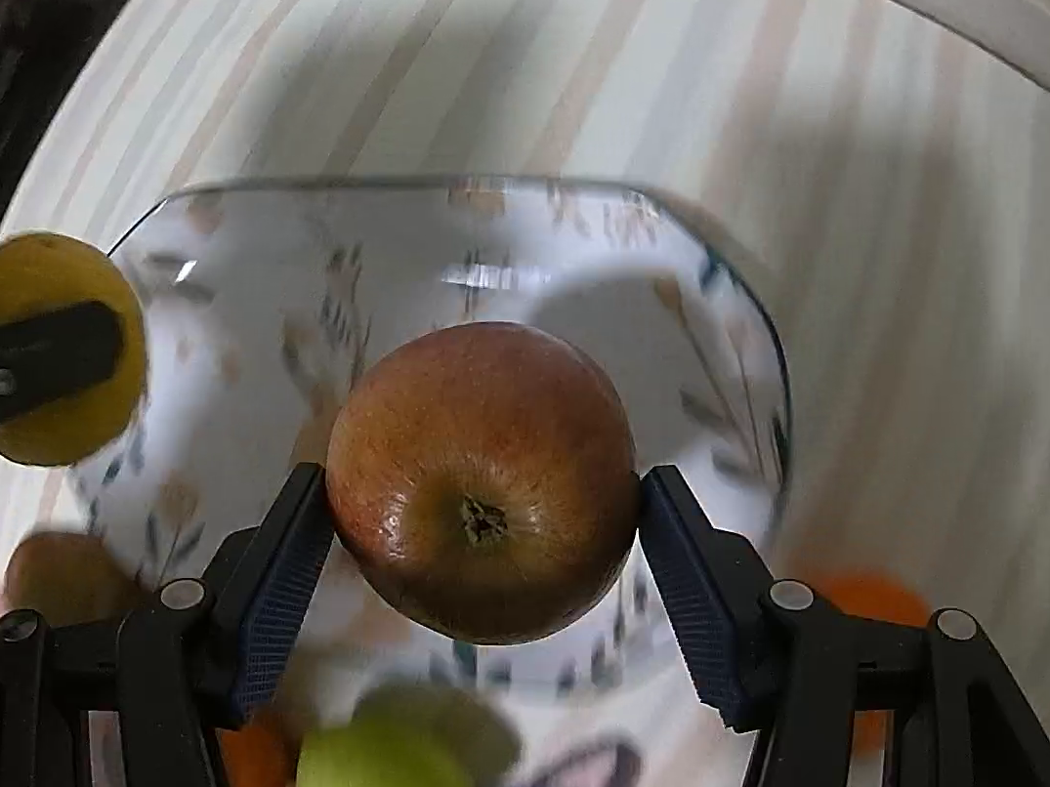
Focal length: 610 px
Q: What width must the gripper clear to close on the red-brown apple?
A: 55 millimetres
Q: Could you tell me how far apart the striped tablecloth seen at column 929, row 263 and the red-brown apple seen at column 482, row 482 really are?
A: 195 millimetres
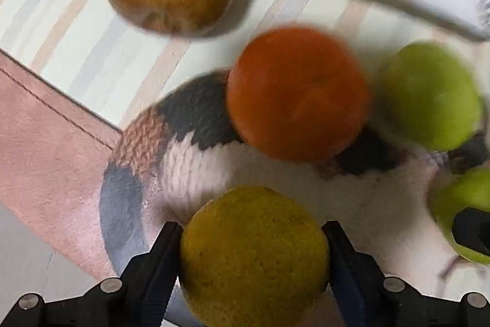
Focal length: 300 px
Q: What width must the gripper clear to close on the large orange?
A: 61 millimetres
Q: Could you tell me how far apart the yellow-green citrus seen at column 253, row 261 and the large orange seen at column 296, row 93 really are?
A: 63 millimetres
